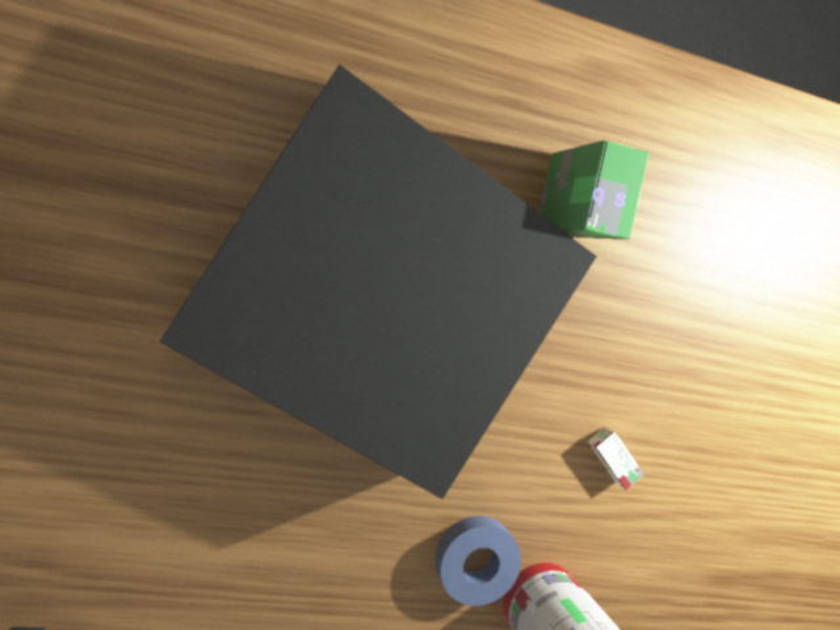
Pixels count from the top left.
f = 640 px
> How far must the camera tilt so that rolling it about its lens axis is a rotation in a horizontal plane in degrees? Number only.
16
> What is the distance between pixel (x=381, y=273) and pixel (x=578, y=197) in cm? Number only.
15
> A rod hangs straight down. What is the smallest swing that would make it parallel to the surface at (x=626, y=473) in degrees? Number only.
89
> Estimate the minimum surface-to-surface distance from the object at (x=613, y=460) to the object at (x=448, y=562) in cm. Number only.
10
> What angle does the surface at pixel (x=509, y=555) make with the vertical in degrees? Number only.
90
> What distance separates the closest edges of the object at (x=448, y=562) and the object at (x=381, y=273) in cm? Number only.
6
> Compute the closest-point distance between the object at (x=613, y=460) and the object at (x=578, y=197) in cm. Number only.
17
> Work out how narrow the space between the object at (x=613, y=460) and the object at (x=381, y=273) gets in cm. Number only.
12
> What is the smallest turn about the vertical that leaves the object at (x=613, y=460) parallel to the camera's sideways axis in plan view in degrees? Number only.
54
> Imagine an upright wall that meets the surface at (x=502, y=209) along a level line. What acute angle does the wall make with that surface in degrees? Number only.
90
